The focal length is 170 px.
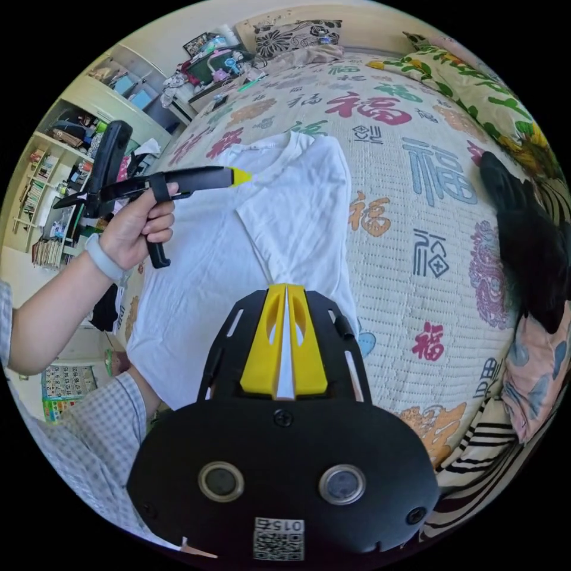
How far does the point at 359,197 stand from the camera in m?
0.210

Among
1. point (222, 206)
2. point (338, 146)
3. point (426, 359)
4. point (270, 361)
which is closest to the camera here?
point (270, 361)

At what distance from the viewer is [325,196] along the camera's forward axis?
227 mm

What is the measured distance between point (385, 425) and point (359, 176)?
0.961 ft

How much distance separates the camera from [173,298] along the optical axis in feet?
1.019

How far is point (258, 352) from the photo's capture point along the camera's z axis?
0.071 meters

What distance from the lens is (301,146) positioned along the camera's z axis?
25.3 centimetres

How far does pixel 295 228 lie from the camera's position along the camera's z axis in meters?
0.234

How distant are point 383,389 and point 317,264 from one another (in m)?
0.187

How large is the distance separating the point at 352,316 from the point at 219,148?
535 mm

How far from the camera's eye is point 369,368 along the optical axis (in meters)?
0.181

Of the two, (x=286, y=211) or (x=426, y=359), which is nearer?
(x=426, y=359)

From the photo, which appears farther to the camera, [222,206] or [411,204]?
[222,206]

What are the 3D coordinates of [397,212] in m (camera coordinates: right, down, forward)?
(0.159, -0.107, 0.189)

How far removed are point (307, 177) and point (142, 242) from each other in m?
0.270

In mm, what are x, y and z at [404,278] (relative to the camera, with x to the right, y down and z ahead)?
(151, -14, 180)

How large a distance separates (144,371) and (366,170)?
678mm

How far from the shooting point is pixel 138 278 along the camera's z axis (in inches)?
15.85

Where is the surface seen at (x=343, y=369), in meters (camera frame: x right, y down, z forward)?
(0.025, 0.033, 0.063)

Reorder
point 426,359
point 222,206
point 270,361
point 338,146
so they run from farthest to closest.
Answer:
point 222,206
point 338,146
point 426,359
point 270,361

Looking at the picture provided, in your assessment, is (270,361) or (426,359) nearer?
(270,361)

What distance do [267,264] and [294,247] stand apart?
0.150 feet

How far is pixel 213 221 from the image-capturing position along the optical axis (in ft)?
0.980
